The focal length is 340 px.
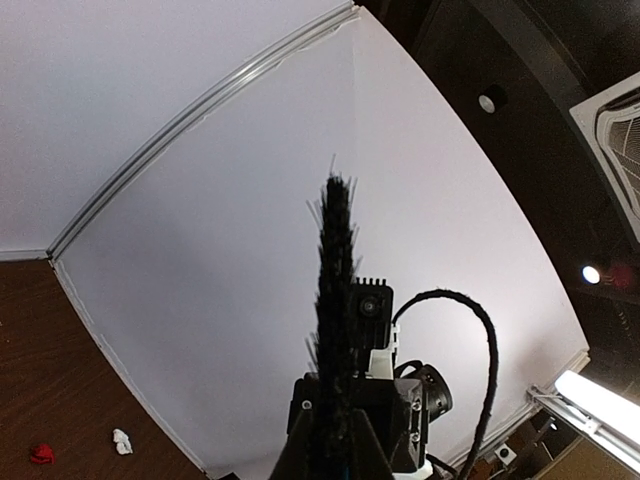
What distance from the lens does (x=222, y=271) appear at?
0.677 meters

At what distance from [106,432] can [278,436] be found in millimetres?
378

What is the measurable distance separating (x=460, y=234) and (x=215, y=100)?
603 millimetres

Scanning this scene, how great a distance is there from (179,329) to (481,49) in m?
2.722

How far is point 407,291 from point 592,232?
92.83 inches

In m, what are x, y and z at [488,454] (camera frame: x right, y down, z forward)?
(0.400, 0.512, 0.671)

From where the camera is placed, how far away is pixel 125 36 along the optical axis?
14.32 inches

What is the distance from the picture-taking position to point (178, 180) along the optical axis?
0.673m

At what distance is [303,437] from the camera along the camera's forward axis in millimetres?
75

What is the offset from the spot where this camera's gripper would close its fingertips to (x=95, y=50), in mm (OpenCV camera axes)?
(-334, -338, 250)

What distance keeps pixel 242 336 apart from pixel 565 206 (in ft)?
8.716

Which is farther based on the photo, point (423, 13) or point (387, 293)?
point (423, 13)

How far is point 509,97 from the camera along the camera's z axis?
2.181 metres

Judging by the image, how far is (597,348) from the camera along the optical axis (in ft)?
8.326

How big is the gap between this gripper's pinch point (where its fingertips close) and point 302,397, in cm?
13.7

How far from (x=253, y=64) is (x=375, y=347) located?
66.3cm

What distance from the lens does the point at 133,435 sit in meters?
0.528

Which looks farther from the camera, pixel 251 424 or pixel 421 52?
pixel 421 52

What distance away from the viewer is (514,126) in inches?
91.01

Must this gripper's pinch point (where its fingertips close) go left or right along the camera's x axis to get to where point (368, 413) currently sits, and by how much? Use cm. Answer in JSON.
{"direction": "right", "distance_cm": 2.6}

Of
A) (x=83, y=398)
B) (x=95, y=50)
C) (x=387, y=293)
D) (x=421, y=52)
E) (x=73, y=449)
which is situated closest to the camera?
(x=387, y=293)

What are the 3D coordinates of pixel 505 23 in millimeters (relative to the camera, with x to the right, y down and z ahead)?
(1207, -1544, 1720)

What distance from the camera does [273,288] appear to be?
680 millimetres

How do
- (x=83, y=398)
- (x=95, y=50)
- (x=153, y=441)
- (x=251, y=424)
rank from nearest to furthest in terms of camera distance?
(x=95, y=50)
(x=83, y=398)
(x=153, y=441)
(x=251, y=424)

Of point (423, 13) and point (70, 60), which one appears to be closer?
point (70, 60)

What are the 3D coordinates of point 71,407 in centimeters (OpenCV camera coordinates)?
(-46.1, 28.2, 43.6)

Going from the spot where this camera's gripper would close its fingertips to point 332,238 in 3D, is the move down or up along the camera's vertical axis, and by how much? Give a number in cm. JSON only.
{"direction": "up", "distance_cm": 5.7}
